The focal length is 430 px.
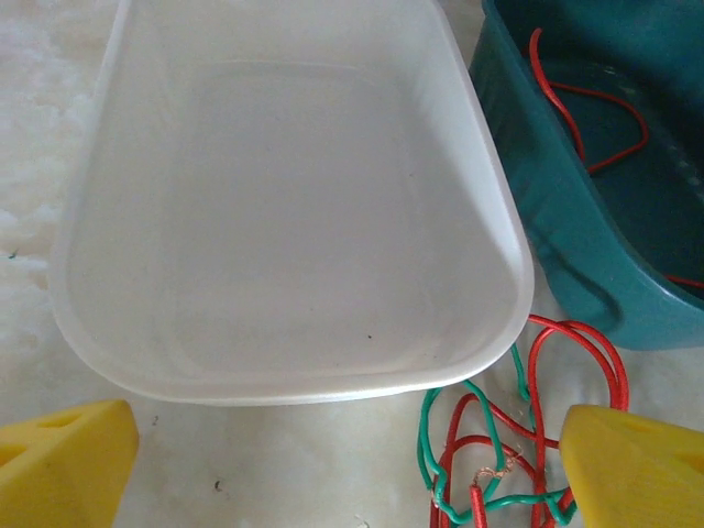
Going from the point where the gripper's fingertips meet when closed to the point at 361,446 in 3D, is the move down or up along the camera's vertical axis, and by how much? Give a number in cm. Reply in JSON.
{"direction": "down", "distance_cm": 4.0}

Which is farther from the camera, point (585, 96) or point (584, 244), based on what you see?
point (585, 96)

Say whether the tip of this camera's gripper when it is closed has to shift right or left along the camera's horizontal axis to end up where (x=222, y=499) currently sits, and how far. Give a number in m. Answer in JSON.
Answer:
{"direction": "left", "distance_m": 0.047}

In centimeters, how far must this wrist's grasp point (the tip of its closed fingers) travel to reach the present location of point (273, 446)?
9.5

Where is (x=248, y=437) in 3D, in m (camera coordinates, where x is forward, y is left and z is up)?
(0.176, 0.040, -0.069)

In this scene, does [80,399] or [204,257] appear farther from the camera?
[204,257]

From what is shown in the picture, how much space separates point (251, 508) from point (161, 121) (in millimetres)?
206

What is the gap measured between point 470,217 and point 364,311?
2.63 inches

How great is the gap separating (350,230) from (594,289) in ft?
0.39

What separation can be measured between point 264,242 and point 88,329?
4.12 inches

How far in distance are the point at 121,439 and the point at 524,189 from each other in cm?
21.7

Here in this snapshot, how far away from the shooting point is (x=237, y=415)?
180 mm

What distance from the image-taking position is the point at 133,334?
0.594 ft

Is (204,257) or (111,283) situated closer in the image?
(111,283)

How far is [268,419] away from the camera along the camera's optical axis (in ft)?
0.59

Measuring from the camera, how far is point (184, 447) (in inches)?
6.75

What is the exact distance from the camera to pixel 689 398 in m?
0.21

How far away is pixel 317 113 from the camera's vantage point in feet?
0.89

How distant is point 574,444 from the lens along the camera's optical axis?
0.292 feet

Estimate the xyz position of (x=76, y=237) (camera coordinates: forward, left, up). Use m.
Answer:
(0.143, 0.089, 0.010)

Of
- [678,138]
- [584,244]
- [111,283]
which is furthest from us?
[678,138]

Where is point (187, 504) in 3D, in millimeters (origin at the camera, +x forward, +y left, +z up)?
(162, 59, -89)

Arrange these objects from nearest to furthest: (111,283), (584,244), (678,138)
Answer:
(111,283) → (584,244) → (678,138)

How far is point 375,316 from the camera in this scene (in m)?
0.21

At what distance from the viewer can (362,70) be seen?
0.30 metres

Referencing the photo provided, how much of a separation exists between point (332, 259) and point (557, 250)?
0.11 m

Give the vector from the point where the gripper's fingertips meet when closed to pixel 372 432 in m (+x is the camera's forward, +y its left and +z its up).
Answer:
(0.090, -0.011, -0.036)
